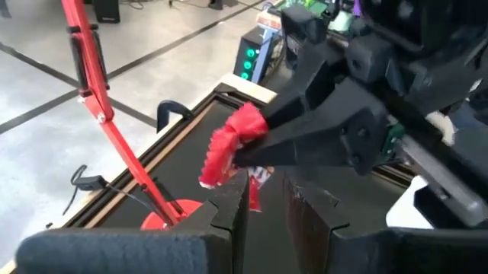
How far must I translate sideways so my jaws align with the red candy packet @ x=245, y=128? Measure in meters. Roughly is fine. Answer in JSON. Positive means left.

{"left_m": 0.01}

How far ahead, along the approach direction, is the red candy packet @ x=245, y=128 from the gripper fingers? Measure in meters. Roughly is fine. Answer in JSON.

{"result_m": 0.04}

